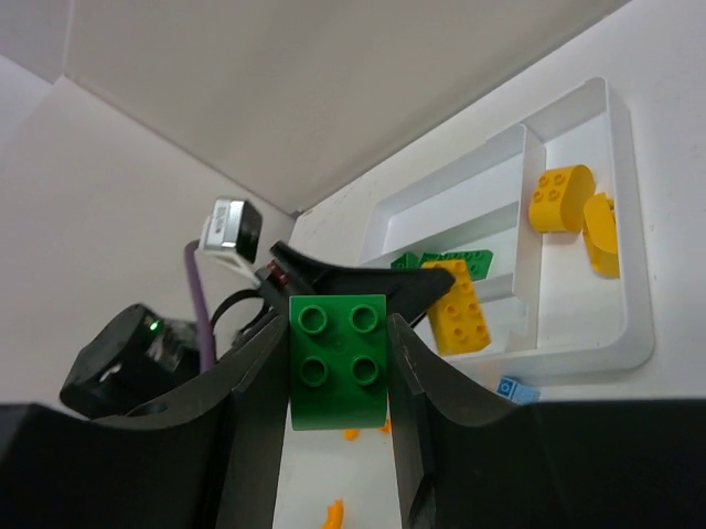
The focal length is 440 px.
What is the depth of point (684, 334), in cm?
28.5
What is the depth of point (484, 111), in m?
0.60
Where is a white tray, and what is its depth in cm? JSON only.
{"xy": [591, 324], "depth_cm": 33.6}
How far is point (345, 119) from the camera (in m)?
0.76
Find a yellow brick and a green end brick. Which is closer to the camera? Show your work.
Yellow brick: pixel (459, 327), depth ≈ 28.4 cm
Green end brick: pixel (337, 331), depth ≈ 13.5 cm
Compare the depths: 13.5 < 28.4
Closer: green end brick
